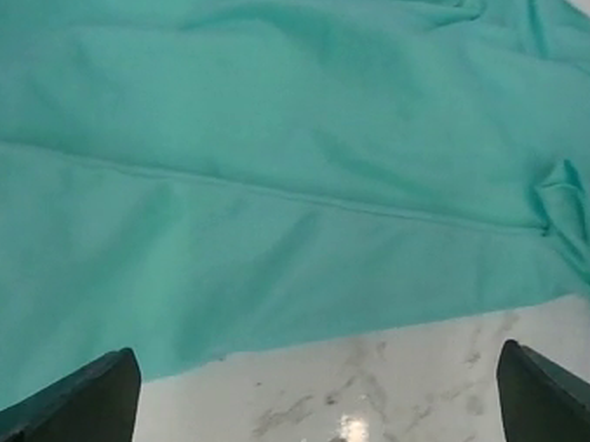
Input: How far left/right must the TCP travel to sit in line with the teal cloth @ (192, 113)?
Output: 7.7 cm left
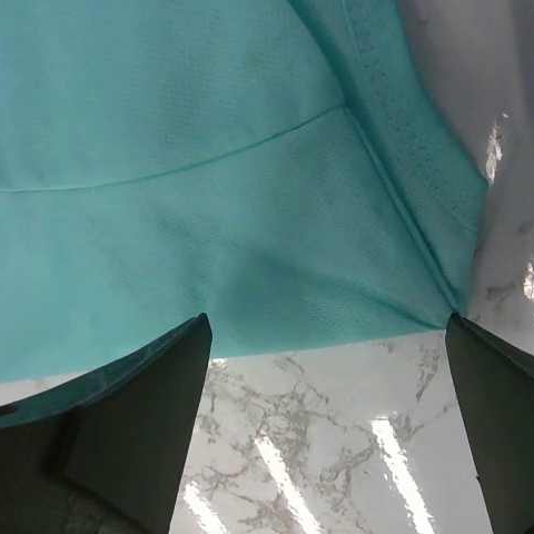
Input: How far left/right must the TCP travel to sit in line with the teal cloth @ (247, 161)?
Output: 2.6 cm left
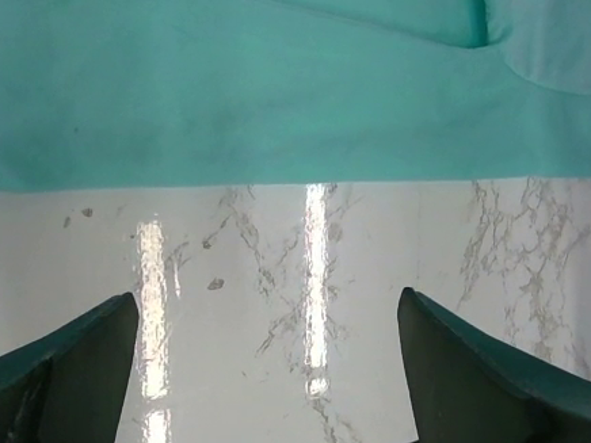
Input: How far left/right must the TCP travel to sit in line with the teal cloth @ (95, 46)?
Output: 8.9 cm left
